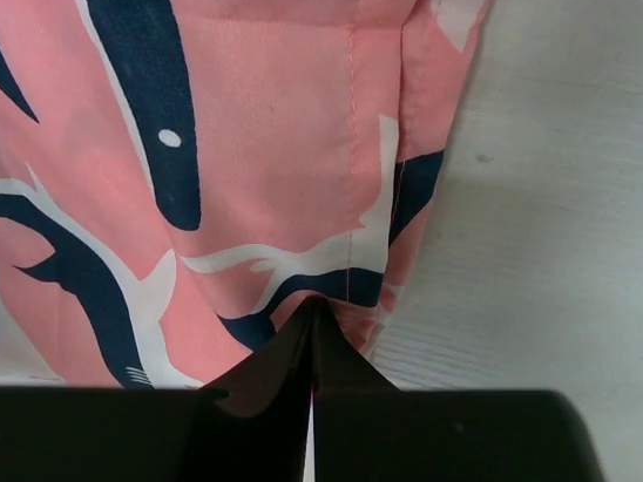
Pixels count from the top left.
In the real scene, the shorts @ (252, 142) and pixel (181, 33) are separated by 3.1 cm, point to point.
The camera is separated from the shorts @ (252, 142) by 12.2 cm.
Pixel (97, 156) is at a depth of 14.8 cm.
